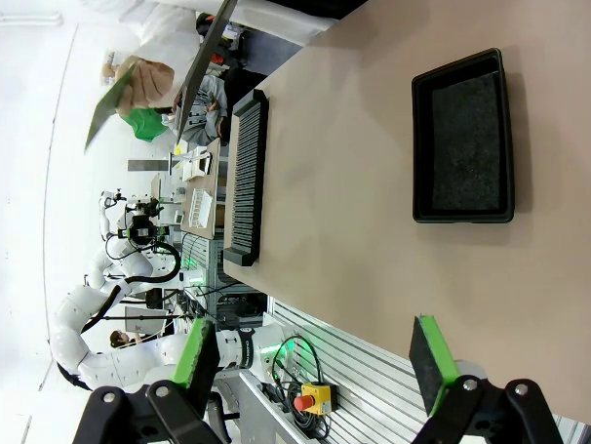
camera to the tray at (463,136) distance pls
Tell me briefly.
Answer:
Maybe 37 cm.
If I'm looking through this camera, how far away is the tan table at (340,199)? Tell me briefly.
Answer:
Roughly 61 cm from the viewpoint.
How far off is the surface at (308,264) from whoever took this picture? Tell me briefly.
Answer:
70 cm from the camera.
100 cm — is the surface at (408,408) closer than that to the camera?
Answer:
Yes.
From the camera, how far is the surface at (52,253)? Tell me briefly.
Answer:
421 cm, roughly.
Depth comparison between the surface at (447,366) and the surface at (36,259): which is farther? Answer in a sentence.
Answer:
The surface at (36,259) sits farther back.
